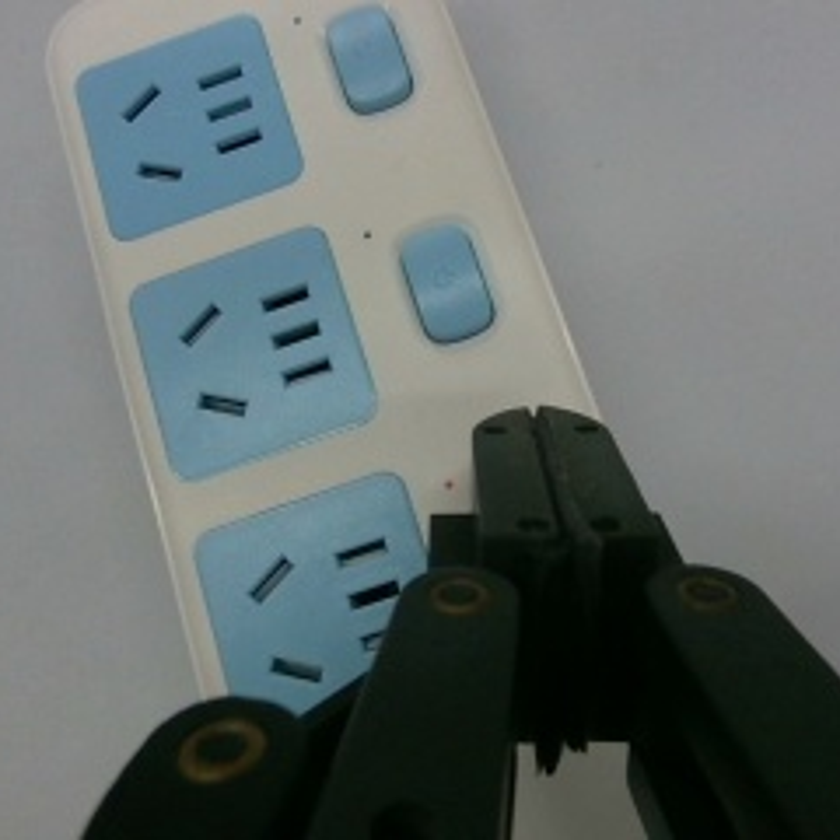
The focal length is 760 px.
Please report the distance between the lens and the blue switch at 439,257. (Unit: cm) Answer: 12.0
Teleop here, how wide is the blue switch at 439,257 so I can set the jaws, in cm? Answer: 1.1
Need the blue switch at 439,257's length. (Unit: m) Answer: 0.019
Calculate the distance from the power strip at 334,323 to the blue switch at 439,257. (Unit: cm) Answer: 2.0
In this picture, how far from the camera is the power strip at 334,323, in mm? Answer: 121
